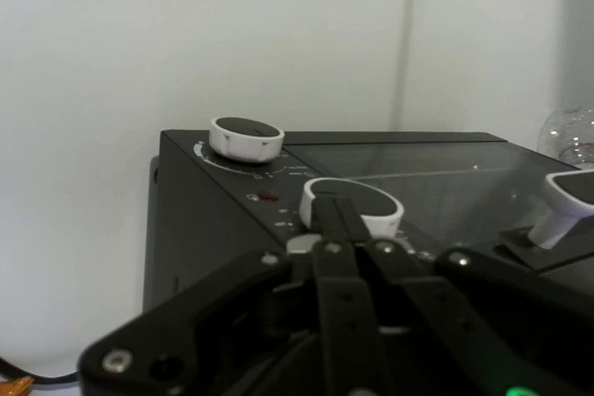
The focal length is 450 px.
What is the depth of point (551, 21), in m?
0.491
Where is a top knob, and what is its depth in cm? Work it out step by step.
Position in the image: (247, 140)
Endpoints: (209, 133), (281, 147)
Size in the image = sqrt((281 - 209)^2 + (147 - 133)^2) = 73 px
True size ≈ 4.0 cm
Depth = focal length * true size / size in the image = 450 * 4.0 / 73 = 24.7 cm
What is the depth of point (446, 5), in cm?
40.0
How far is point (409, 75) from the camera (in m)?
0.400
